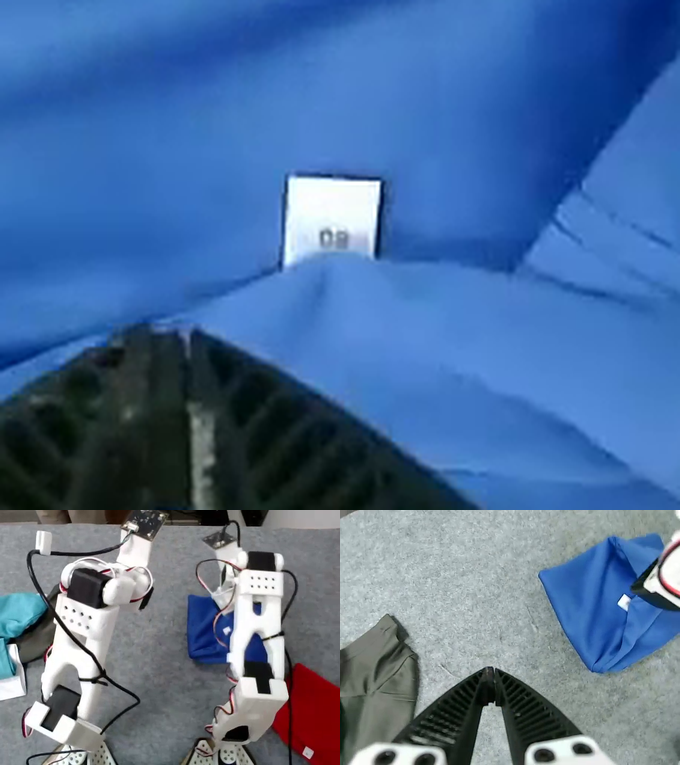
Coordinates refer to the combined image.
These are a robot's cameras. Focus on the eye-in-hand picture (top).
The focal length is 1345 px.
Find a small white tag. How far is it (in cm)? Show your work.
Position in the image: (333, 220)
Opposite edges: (283, 220), (378, 220)
Apparent span = 378 - 283 = 95 px
True span ≈ 1.6 cm
Depth = focal length * true span / apparent span = 1345 * 1.6 / 95 = 22.7 cm
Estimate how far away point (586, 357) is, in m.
0.214
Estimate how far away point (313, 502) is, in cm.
10.7
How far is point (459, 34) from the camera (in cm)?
21.5
